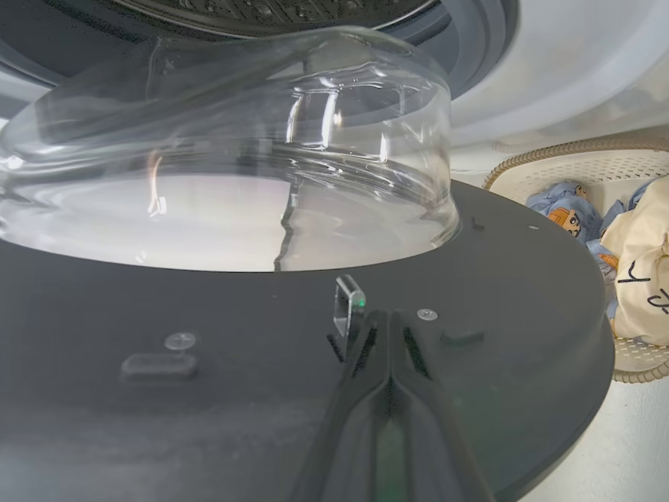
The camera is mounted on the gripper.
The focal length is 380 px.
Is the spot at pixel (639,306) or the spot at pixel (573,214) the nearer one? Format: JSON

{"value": "spot at pixel (639,306)"}

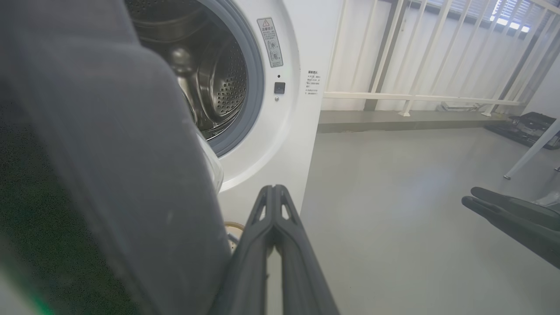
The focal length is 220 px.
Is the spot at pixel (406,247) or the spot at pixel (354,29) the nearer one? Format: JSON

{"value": "spot at pixel (406,247)"}

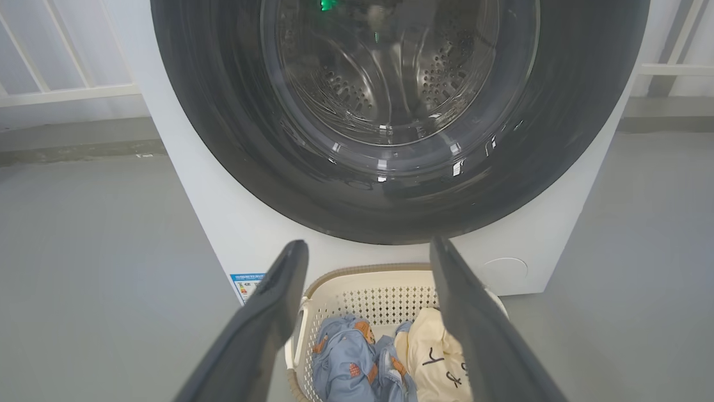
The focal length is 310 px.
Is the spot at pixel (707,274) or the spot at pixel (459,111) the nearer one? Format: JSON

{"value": "spot at pixel (459,111)"}

